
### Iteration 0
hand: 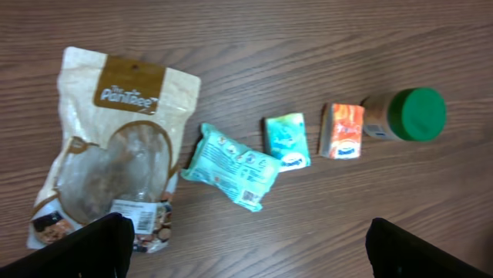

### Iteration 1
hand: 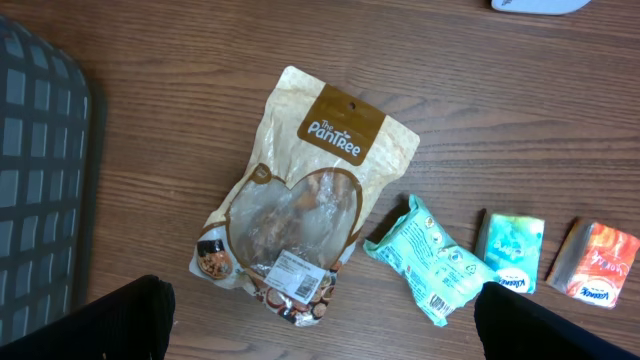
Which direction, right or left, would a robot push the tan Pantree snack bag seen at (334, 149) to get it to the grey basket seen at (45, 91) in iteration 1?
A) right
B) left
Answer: B
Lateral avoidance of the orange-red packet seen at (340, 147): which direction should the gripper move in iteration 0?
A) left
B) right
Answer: A
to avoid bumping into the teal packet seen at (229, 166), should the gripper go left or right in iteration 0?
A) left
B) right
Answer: B
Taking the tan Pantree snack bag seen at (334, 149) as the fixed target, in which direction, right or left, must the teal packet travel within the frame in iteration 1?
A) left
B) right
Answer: A
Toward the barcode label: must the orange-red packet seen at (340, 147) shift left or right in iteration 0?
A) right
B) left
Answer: B
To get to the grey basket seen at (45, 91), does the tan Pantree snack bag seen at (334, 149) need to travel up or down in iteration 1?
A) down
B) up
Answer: B
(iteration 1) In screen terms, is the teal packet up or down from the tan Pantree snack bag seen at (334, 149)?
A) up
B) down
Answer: B
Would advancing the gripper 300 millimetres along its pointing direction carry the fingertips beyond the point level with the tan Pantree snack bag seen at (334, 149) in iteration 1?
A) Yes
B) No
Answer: A
